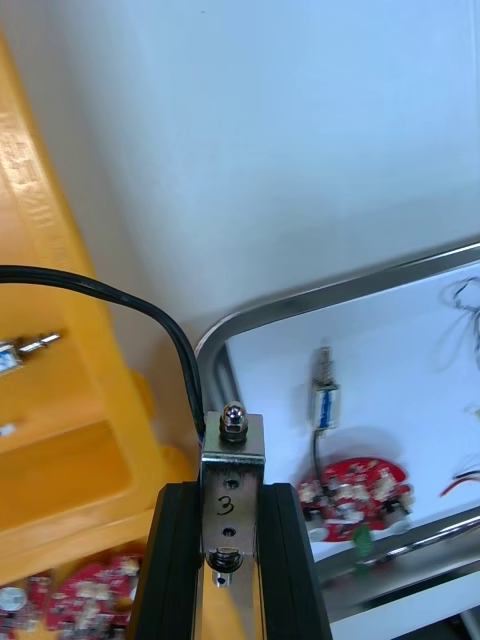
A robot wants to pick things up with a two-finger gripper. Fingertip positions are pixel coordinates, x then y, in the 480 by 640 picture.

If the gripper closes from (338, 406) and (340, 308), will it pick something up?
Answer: No

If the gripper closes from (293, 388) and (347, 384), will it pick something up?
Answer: Yes

